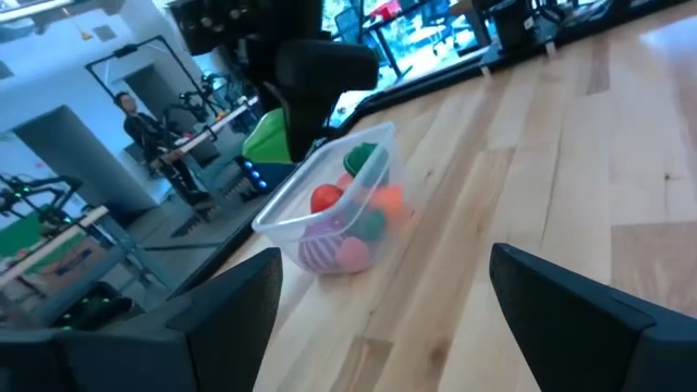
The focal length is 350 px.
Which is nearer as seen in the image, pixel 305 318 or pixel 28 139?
pixel 305 318

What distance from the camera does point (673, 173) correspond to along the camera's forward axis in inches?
10.23

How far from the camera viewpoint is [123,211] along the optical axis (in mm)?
4596

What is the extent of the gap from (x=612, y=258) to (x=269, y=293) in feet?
0.782

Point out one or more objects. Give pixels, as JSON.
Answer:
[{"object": "tub", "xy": [327, 207]}]

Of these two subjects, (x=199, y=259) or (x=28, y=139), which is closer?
(x=199, y=259)

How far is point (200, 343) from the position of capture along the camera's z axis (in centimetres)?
6.2

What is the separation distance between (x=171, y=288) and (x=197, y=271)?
2.861 metres

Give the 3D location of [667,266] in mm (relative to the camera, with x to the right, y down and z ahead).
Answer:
(188, 40, 209)

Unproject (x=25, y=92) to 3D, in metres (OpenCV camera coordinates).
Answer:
(-3.664, -1.210, 3.922)

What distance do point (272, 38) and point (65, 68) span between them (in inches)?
205.98

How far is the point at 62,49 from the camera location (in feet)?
13.244

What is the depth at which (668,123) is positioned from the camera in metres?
0.305

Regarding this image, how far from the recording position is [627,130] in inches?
12.80

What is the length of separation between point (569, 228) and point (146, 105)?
480.3 centimetres

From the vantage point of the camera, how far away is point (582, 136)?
1.159 feet

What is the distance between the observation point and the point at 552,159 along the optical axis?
34.8cm
